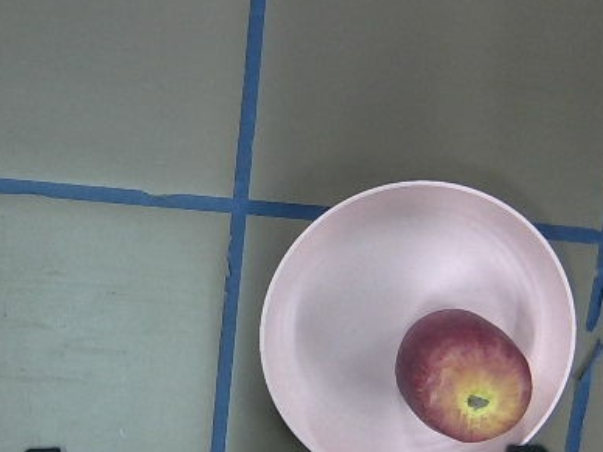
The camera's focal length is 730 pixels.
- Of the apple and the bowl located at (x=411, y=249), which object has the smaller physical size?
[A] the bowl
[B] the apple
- B
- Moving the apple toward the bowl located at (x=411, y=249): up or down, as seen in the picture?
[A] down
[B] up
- B
